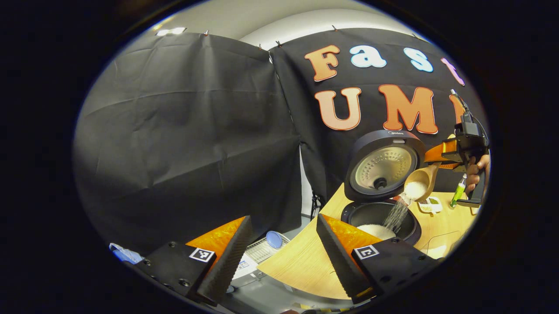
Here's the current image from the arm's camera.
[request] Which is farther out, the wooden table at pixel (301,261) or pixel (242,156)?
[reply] pixel (242,156)
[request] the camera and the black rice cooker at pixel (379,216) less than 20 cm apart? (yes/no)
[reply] no
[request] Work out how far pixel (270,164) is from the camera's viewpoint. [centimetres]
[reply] 84.1 cm
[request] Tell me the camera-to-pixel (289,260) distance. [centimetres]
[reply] 32.9 cm
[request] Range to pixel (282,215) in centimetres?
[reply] 116.1 cm
